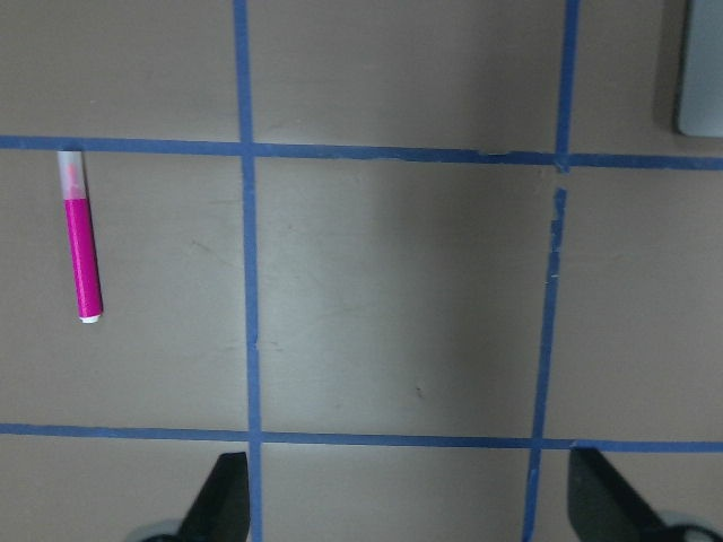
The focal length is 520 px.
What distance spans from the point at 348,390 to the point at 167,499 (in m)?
0.194

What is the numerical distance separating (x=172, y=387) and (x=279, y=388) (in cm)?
9.1

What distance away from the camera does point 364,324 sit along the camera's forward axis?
0.432 meters

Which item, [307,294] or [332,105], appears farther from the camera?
[307,294]

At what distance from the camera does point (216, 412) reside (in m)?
0.448

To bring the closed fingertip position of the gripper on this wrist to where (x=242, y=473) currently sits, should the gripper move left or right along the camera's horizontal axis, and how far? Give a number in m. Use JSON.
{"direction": "left", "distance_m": 0.044}

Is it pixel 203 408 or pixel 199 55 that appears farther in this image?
pixel 203 408

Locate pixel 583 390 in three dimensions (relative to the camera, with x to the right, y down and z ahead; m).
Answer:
(0.185, 0.103, 0.446)

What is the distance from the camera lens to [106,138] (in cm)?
39.8

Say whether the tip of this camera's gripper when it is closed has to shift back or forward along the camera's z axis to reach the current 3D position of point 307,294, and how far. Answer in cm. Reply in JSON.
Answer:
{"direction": "forward", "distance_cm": 26.6}

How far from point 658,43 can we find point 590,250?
0.525ft

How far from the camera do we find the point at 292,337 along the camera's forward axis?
434 millimetres

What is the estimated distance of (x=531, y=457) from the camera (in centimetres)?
46.1

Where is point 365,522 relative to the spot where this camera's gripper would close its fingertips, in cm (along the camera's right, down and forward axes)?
(-1.3, 17.0, 31.3)

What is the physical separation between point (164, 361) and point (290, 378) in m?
0.107

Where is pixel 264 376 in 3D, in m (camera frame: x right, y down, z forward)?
(-0.086, 0.090, 0.442)

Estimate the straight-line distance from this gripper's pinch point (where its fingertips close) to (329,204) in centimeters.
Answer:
27.6

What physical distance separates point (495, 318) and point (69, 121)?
14.45 inches

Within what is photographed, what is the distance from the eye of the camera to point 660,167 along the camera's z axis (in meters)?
0.406

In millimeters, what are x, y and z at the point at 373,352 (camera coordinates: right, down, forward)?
(6, 69, 438)

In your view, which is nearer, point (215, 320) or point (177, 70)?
point (177, 70)

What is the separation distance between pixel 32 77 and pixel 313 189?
0.224 metres

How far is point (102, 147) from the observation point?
399mm

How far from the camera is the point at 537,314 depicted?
0.431 metres

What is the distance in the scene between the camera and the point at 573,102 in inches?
15.55
